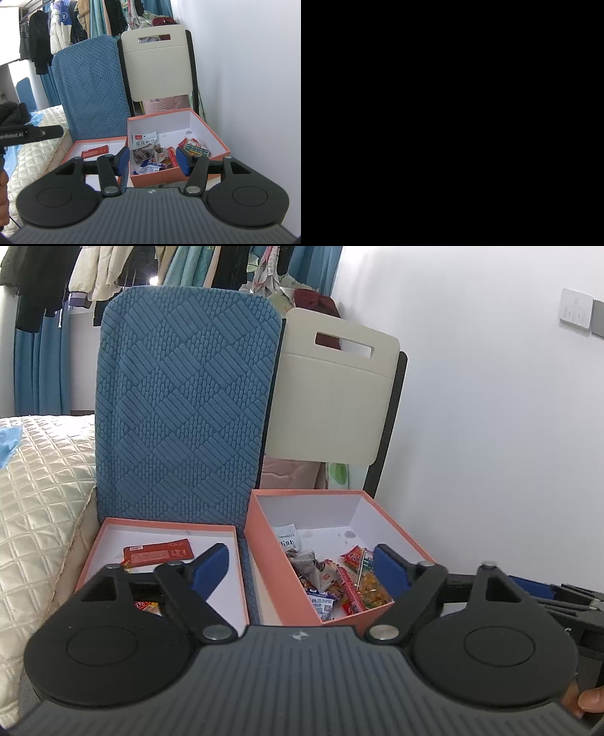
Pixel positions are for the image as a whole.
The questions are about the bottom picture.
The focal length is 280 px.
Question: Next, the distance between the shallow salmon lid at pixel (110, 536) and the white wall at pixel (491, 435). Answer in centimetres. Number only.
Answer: 93.2

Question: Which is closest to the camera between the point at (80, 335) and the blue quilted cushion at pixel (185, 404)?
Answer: blue quilted cushion at pixel (185, 404)

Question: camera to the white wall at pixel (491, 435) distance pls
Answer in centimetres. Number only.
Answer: 57.8

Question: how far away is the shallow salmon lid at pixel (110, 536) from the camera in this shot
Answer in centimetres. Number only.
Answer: 53.1

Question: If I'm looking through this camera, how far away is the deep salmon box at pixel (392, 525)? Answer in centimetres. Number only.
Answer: 64.2

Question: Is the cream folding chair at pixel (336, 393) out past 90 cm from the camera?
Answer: No.

